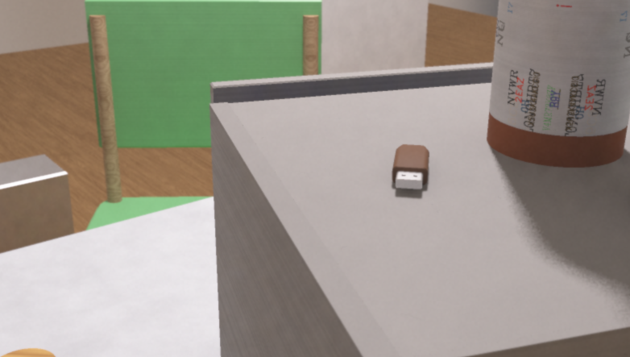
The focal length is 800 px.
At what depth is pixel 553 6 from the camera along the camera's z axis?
339 mm

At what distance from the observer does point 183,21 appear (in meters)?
1.44

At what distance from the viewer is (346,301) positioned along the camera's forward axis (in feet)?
0.83

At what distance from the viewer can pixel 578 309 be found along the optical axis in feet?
0.82

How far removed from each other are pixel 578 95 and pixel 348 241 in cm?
13.2

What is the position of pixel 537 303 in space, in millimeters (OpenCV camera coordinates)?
(70, 39, 254)

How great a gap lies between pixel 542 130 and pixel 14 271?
2.385 feet

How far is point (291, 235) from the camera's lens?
0.30m

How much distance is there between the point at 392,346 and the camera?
0.23 meters

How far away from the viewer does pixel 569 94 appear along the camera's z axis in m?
0.35

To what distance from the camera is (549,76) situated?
13.78 inches

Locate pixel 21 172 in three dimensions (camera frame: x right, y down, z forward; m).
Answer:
(-0.661, -0.013, 1.817)

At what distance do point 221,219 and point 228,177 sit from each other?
4.3 cm

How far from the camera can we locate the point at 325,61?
2.42m

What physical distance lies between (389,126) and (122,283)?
562 millimetres

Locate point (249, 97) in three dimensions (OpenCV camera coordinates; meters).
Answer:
(-0.044, -0.054, 0.536)

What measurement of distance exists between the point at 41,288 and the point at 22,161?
1081 mm

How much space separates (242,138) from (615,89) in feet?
0.57
